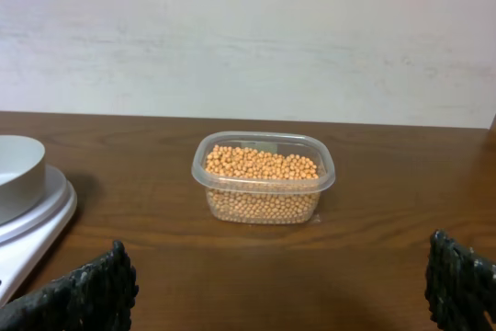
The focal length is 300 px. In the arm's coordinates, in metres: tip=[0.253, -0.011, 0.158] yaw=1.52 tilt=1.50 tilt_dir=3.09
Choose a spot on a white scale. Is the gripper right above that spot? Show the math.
White scale: at (16, 242)
Where the gripper would land: below the picture
Offset right in the picture ≈ -0.230 m
Offset up in the picture ≈ 0.137 m
Picture right, in the arm's axes = (cos(yaw), sin(yaw)) = (cos(1.52), sin(1.52)) = (0.051, 0.999)
Picture up, in the arm's axes = (-sin(yaw), cos(yaw)) = (-0.999, 0.051)
Move = offset right × picture right + offset up × picture up = -0.230 × (0.051, 0.999) + 0.137 × (-0.999, 0.051) = (-0.149, -0.223) m
New position = tip + move = (0.253, -0.011) + (-0.149, -0.223) = (0.104, -0.234) m
Distance to move = √((-0.149)² + (-0.223)²) = 0.268 m
Lined up (within 0.02 m)? 0.268 ≥ 0.02, so no
